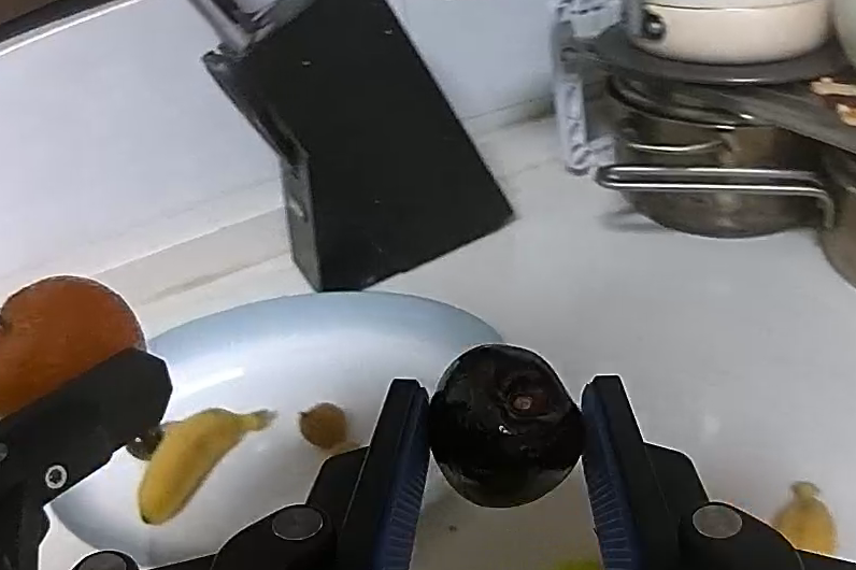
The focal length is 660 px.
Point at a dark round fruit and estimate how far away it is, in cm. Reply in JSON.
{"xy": [502, 422], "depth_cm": 11.1}
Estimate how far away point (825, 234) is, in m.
0.441
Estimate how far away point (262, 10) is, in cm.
44.6
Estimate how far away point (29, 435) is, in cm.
9.5
